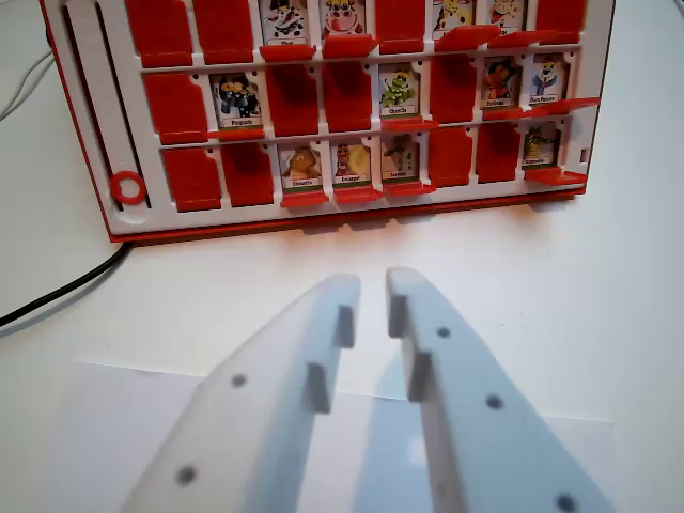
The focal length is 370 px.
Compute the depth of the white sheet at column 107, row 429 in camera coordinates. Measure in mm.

191mm.

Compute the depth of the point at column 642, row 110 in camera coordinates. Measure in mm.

299mm.

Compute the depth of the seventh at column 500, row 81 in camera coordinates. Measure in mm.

226mm.

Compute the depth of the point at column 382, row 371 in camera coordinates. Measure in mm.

209mm.

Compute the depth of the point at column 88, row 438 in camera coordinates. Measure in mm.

189mm.

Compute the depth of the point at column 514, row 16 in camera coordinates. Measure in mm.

208mm.

